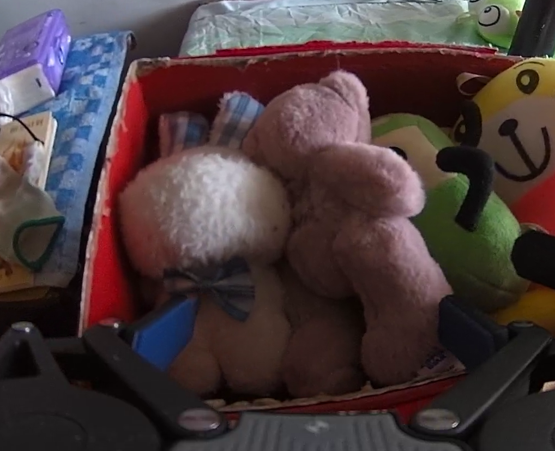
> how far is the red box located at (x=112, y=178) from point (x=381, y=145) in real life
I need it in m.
0.132 m.
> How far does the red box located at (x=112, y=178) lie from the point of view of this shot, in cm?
16.5 cm.
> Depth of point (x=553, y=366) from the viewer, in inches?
3.0 in.
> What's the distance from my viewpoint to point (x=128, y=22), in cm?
57.3 cm.
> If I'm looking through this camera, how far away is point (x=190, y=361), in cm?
17.1 cm.
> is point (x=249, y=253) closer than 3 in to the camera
No.
